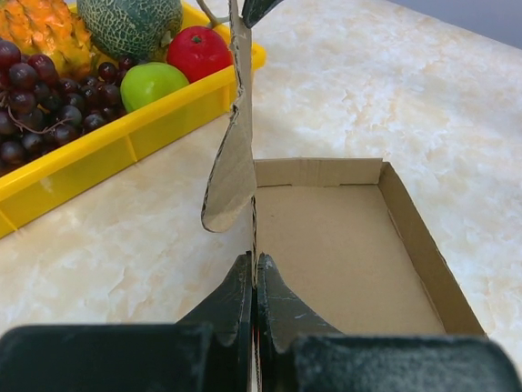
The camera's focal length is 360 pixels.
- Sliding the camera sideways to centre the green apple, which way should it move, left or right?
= left
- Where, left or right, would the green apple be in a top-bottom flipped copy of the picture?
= left
